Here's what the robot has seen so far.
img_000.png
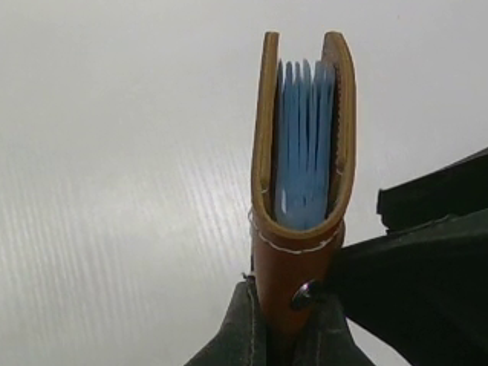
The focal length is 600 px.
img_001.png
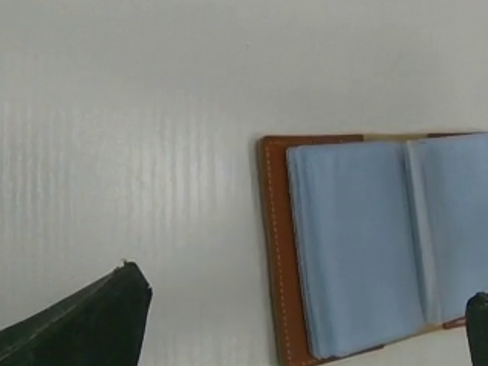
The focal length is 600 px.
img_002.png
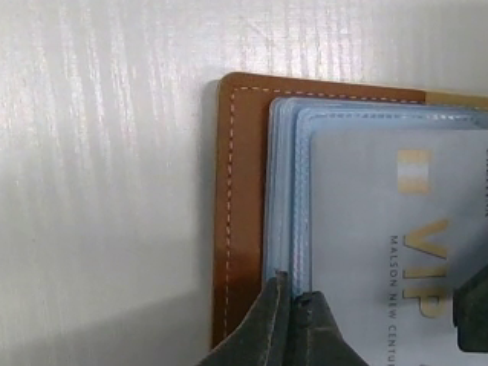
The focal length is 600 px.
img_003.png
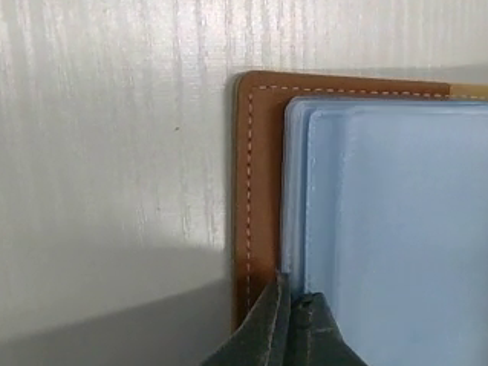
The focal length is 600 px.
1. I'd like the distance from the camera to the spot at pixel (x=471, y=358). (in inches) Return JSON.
{"value_in": 6.4}
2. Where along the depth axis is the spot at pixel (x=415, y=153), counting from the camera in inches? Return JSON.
{"value_in": 5.9}
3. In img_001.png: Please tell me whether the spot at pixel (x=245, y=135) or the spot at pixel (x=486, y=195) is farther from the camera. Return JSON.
{"value": "spot at pixel (x=486, y=195)"}
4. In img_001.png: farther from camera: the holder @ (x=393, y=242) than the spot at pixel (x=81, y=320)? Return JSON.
{"value": true}
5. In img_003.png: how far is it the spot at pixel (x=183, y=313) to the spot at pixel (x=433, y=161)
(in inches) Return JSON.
{"value_in": 2.9}
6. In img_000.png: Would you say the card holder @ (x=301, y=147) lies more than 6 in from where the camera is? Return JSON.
{"value": false}
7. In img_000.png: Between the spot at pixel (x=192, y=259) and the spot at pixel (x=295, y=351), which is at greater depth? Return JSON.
{"value": "spot at pixel (x=192, y=259)"}
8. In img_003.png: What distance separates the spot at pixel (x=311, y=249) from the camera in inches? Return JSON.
{"value_in": 5.8}
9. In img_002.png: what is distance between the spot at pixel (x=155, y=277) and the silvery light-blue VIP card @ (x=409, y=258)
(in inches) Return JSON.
{"value_in": 2.5}
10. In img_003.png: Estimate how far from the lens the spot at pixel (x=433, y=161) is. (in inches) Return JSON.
{"value_in": 6.0}
